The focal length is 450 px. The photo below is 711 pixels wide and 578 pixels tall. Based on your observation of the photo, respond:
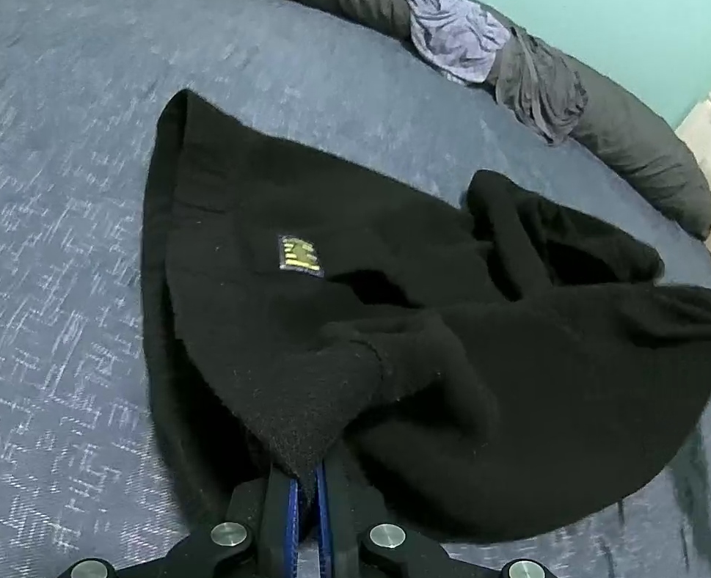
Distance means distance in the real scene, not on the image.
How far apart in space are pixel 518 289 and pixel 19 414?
354mm

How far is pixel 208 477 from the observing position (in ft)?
0.58

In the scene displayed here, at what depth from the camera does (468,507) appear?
0.653 ft

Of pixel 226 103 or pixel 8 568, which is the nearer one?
pixel 8 568

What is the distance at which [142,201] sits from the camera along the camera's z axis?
0.28 m

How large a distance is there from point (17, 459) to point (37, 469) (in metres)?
0.01

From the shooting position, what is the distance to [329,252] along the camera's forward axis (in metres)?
0.28

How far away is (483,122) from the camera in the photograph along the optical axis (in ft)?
2.44

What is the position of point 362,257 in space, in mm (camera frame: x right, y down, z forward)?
(4, -20, 294)

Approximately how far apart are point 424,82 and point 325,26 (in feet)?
0.67

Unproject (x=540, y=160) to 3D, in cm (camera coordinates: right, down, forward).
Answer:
(35.7, -24.8, 78.6)

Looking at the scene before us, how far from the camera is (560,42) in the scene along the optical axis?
1145 mm

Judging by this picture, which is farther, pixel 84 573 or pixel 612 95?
pixel 612 95

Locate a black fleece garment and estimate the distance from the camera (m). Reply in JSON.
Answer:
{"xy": [376, 295], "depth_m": 0.285}

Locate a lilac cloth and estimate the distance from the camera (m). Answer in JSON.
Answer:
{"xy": [457, 23], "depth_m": 0.801}

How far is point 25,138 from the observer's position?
0.26 meters

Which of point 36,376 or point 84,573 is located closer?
point 84,573

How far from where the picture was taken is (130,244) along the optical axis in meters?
0.25

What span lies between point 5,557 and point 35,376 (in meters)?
0.09
